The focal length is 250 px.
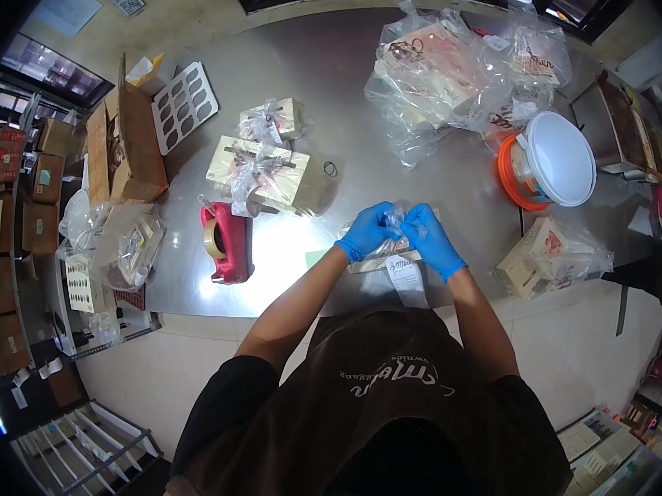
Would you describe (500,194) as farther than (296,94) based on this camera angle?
No

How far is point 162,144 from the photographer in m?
0.681

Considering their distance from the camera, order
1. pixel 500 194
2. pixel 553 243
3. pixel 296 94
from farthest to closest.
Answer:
pixel 296 94
pixel 500 194
pixel 553 243

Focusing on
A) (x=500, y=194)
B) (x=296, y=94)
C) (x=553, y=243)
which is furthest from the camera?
(x=296, y=94)

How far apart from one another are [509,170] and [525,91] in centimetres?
23.8

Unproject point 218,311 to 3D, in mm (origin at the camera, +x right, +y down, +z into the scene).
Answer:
(-328, 184, 671)

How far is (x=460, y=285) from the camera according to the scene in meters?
0.394

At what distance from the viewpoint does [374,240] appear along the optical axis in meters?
0.465

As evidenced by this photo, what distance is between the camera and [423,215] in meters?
0.438

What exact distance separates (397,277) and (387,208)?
0.491 feet

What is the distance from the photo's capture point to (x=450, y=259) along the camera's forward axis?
16.23 inches

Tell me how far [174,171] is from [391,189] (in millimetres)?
664

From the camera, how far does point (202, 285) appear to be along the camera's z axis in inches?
26.34

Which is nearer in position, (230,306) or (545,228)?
(545,228)

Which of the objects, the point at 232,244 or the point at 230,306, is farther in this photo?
the point at 230,306

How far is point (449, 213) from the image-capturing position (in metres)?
0.577

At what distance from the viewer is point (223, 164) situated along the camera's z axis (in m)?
0.487

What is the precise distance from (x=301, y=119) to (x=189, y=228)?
1.466 ft

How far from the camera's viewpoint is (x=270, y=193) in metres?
0.473

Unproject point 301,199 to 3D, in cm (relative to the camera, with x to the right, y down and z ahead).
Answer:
(-5.9, -9.9, 50.7)

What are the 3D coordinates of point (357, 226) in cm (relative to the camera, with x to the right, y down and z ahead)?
(5.0, -3.9, 47.1)

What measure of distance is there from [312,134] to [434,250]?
43.2 centimetres

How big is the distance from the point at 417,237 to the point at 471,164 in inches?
12.68
